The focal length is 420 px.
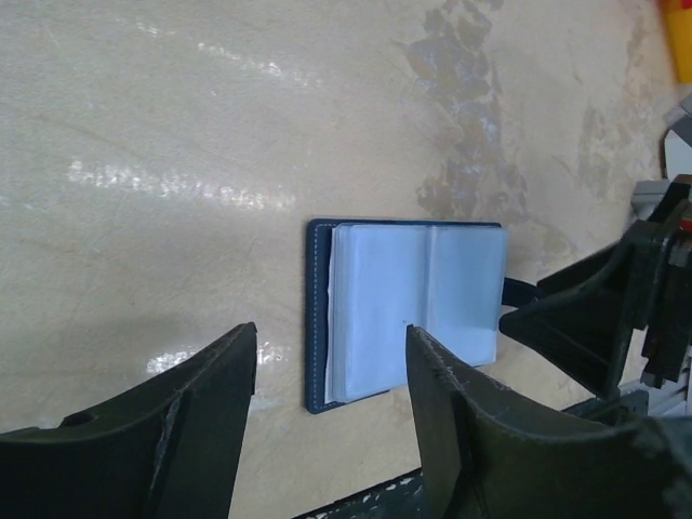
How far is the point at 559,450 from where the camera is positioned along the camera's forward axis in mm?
43

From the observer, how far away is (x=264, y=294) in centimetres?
20.4

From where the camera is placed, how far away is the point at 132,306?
168 mm

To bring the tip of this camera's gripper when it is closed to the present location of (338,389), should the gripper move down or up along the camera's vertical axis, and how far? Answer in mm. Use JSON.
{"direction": "down", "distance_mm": 43}

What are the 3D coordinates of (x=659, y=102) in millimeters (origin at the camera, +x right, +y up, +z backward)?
(366, 192, -498)

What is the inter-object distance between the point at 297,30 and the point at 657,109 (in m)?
0.49

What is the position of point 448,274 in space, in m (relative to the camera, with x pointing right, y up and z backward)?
(0.059, -0.007, -0.264)

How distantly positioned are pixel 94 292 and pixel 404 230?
15.5cm

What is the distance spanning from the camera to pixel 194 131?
17.7cm

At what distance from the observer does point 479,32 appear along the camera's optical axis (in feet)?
0.94

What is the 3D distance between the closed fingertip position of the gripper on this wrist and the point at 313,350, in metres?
0.07

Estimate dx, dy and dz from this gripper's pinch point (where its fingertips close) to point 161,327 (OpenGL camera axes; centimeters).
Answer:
(-7.2, -0.3, -2.8)

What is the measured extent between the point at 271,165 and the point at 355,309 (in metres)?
0.08

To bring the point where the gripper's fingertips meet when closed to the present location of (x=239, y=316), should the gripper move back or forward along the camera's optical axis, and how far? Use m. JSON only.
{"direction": "forward", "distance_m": 0.049}

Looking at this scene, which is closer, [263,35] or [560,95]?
[263,35]

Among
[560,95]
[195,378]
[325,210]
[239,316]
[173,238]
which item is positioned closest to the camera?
[195,378]

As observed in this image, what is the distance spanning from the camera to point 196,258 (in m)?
0.18

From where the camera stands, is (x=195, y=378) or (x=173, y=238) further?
(x=173, y=238)

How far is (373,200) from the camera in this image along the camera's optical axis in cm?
24.1

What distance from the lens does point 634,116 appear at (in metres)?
0.46

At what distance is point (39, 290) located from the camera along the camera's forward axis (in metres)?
0.15

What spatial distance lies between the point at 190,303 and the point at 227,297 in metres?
0.02

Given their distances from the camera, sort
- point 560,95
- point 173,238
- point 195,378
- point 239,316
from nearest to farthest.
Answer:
point 195,378
point 173,238
point 239,316
point 560,95

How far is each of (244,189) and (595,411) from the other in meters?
0.44

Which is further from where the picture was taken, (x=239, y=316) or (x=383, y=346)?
(x=383, y=346)

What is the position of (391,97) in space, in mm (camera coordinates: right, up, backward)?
(22, 95, -242)

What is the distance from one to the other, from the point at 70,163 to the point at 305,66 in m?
0.11
